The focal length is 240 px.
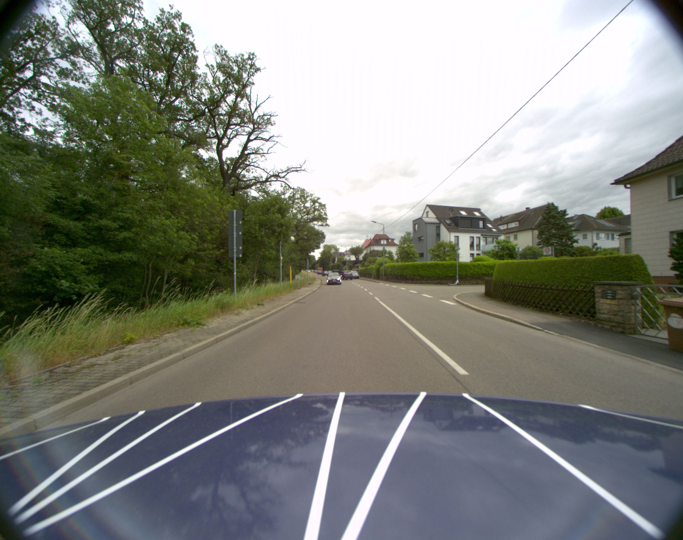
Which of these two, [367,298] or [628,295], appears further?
[367,298]

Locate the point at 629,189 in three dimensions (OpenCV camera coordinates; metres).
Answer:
(16.20, -4.68, 13.54)

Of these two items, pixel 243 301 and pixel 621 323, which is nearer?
pixel 621 323

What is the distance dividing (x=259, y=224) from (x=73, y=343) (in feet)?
62.1

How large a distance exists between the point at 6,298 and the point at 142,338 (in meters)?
5.90

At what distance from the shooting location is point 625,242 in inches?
582

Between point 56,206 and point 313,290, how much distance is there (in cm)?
1421

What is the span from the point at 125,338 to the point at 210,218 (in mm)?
12393

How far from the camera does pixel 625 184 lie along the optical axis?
13798 millimetres

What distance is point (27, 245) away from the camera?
8.78m

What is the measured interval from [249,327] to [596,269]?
394 inches

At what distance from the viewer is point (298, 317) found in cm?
917

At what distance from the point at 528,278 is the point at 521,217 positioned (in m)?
47.2

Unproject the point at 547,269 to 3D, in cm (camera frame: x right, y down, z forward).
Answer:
(722, -11, 844)

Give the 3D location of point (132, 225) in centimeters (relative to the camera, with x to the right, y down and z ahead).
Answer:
(-926, -206, 1054)

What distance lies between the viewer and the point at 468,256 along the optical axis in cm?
4022

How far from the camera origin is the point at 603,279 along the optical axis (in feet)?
21.1

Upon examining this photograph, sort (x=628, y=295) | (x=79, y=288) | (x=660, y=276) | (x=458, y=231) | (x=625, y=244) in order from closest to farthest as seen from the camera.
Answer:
1. (x=628, y=295)
2. (x=79, y=288)
3. (x=660, y=276)
4. (x=625, y=244)
5. (x=458, y=231)

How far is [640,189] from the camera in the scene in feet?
43.0

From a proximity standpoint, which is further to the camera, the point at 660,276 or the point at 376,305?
the point at 660,276

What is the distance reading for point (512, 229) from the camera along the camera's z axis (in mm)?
46935

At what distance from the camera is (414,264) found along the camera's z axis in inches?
1089

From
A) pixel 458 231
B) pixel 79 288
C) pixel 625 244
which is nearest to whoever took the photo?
pixel 79 288
